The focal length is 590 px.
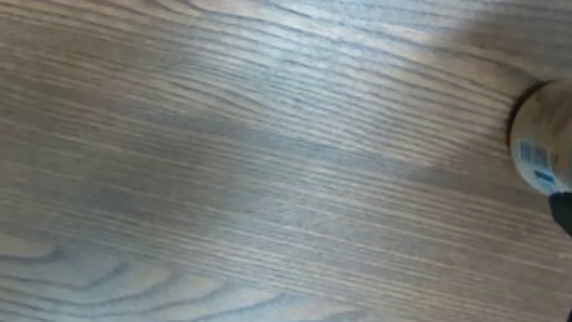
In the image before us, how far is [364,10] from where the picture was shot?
1.079ft

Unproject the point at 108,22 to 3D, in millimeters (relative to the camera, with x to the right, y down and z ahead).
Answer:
(-98, -76, 310)

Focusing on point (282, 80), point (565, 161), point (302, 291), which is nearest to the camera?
point (565, 161)

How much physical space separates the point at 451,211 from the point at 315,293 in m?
0.092

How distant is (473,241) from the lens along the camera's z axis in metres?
0.365

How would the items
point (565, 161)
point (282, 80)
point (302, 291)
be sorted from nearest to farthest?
point (565, 161)
point (282, 80)
point (302, 291)

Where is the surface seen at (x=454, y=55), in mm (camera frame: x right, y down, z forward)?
(93, -59, 341)

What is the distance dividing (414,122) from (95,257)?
0.652 feet

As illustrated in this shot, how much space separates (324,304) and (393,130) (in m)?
0.110

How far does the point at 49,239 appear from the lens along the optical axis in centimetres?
32.9

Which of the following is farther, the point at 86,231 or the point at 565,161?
the point at 86,231

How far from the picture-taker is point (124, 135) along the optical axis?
1.062ft

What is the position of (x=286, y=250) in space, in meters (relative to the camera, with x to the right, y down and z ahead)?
(-0.001, 0.051, 0.350)

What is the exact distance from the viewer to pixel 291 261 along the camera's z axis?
352mm

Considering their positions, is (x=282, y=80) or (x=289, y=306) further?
(x=289, y=306)

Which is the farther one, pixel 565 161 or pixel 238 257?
pixel 238 257

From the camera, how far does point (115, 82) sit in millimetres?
317

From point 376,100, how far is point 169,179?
0.410 ft

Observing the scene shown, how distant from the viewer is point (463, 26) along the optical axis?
0.339 metres

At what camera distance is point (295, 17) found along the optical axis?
324mm

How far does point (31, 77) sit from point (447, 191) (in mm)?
245

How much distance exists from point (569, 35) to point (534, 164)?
0.260 ft

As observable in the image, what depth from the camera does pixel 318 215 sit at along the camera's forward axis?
34.9 centimetres
